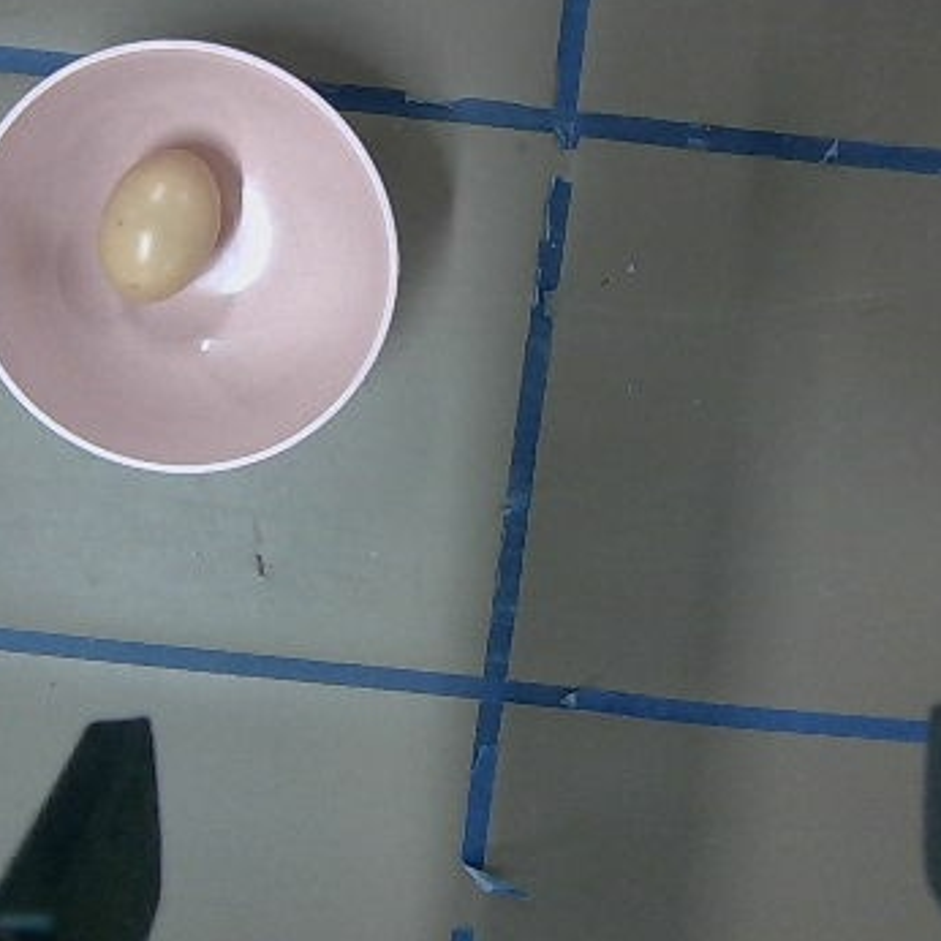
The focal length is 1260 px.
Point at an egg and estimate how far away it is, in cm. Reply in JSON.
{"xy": [164, 208], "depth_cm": 46.6}
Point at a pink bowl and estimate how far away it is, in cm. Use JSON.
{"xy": [213, 379], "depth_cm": 48.8}
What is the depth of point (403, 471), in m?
0.514
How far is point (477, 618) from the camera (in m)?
0.524
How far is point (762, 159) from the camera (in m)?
0.494
